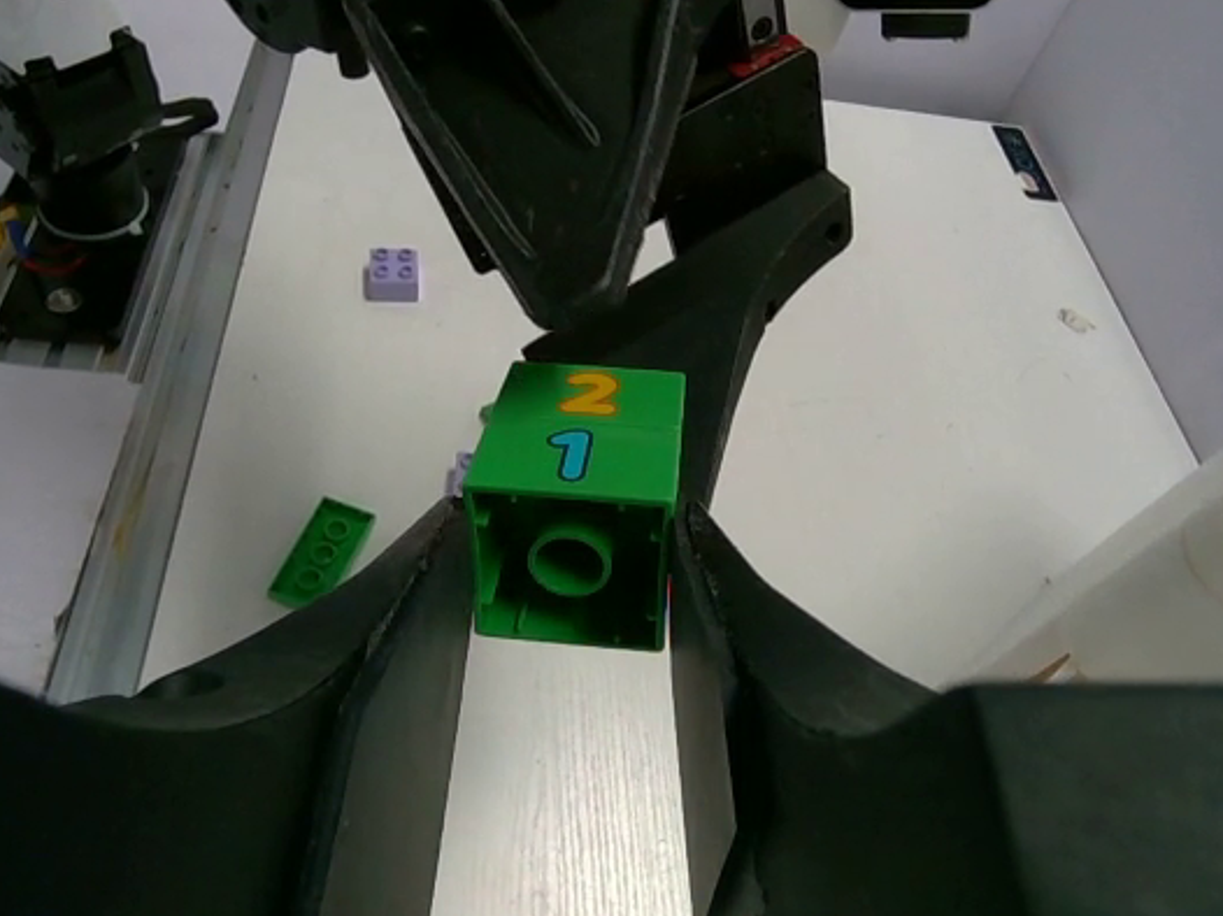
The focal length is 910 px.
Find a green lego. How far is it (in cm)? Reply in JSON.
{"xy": [573, 482], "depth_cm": 13.4}
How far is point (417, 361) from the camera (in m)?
0.59
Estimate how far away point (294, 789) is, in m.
0.06
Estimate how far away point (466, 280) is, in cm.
64.5
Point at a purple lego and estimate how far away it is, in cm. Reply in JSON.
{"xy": [391, 280], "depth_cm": 61.0}
